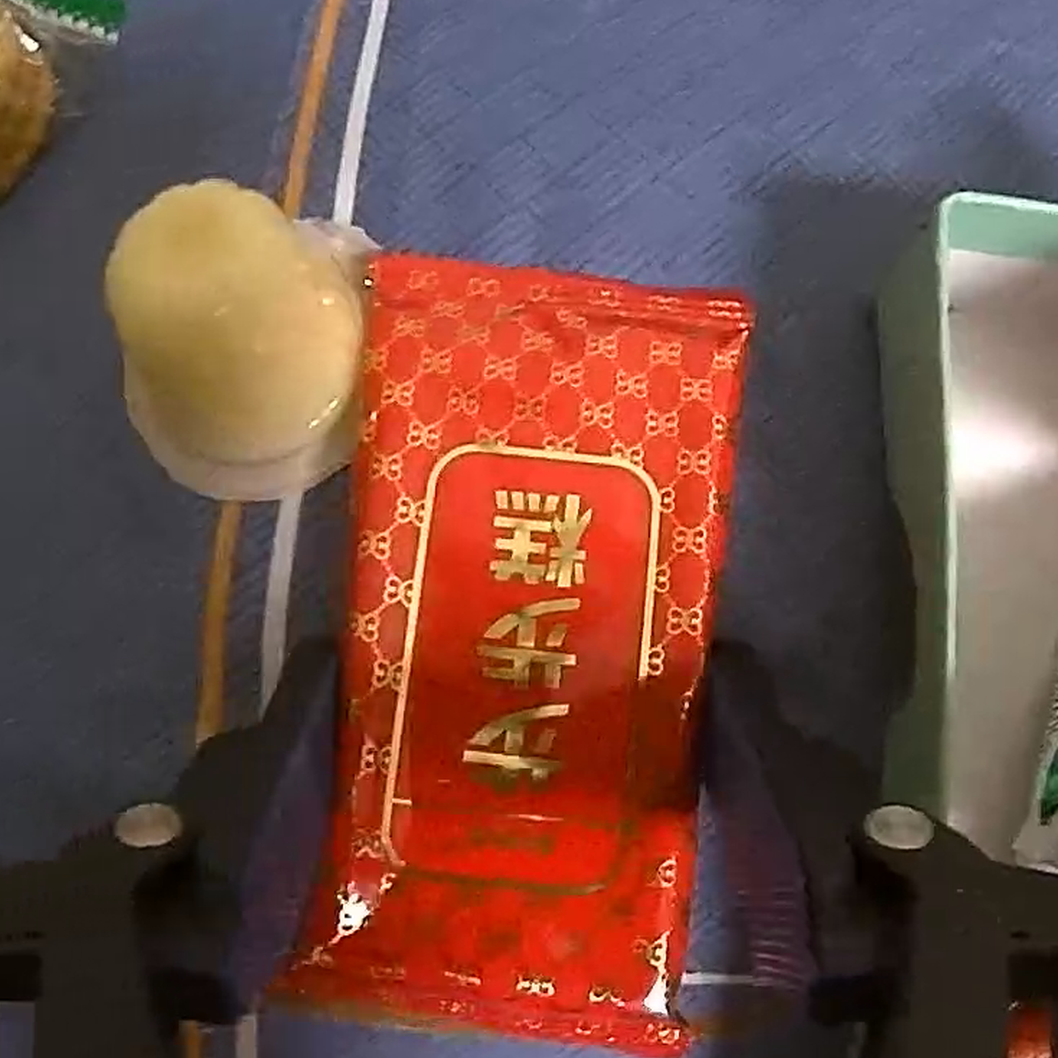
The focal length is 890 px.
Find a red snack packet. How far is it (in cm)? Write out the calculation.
Pixel: (548, 444)
Opposite edges: (347, 632), (699, 675)
Size in the image = √((699 - 347)² + (675 - 632)²) = 355 px
Real size ≈ 4.7 cm
Depth = focal length × real size / size in the image = 890 × 4.7 / 355 = 11.8 cm
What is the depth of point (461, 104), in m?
0.15
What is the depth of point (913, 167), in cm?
14.6
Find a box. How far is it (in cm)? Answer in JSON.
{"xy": [1052, 348], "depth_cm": 12.9}
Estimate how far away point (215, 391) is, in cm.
11.4
